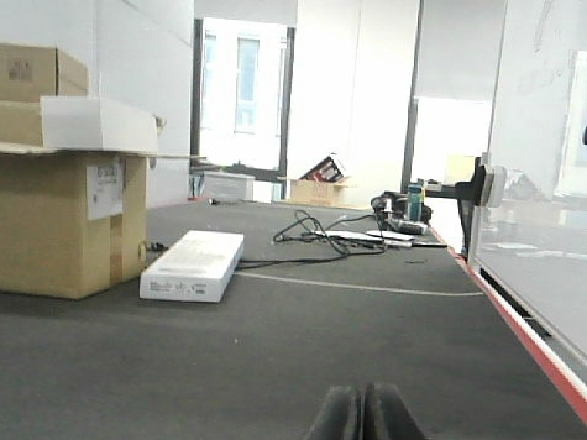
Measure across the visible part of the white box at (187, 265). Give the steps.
Real size ≈ 15.0 cm
Endpoints: (152, 264), (233, 267)
Size in the image = √((233 − 152)² + (267 − 264)²) = 81 px
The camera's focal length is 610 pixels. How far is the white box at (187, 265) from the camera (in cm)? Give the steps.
Depth = focal length × real size / size in the image = 610 × 15.0 / 81 = 113.0 cm
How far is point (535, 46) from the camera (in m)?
1.342
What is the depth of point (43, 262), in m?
1.025
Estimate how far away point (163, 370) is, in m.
0.758
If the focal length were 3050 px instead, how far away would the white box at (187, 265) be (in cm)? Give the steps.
Depth = focal length × real size / size in the image = 3050 × 15.0 / 81 = 564.8 cm
